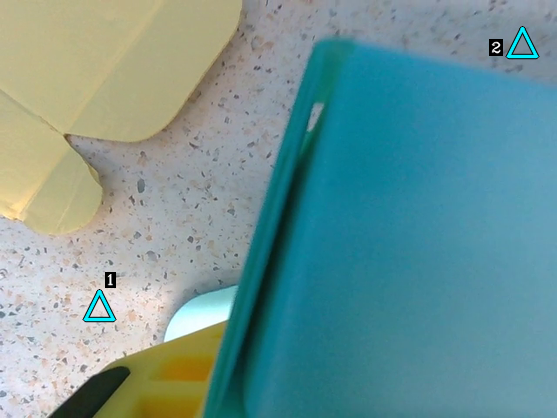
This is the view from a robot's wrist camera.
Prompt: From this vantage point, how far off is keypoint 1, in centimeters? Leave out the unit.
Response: 13.7

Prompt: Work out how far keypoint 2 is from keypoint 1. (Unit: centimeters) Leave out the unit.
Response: 20.0

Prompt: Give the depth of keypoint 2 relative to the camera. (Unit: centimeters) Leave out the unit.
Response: 13.3

